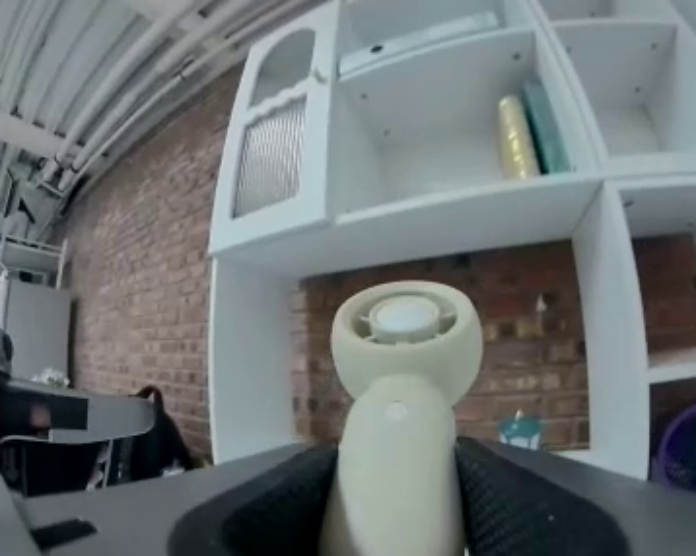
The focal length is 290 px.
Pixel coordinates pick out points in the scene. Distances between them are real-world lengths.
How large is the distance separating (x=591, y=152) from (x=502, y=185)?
0.459 ft

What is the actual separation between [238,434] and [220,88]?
1788mm

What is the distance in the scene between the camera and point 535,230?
18.86 inches

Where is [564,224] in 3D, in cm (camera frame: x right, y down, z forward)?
(38.4, -10.4, 44.2)

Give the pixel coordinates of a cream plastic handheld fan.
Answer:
[399,397]

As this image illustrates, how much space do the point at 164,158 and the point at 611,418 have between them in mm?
2256

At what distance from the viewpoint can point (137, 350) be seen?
1382 millimetres

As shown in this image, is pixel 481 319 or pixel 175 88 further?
pixel 175 88

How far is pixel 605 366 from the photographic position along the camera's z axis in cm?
34.4

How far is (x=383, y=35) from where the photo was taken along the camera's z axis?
0.706 m

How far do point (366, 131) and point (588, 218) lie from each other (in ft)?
1.680

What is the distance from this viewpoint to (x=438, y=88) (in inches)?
22.01

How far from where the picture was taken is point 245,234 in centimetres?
57.0

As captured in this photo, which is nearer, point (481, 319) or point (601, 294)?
point (601, 294)

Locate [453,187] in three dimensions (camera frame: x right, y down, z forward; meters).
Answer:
(0.242, -0.215, 0.648)

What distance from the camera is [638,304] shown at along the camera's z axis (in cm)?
25.2

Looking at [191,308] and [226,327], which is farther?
[191,308]

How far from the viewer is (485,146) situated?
632 millimetres
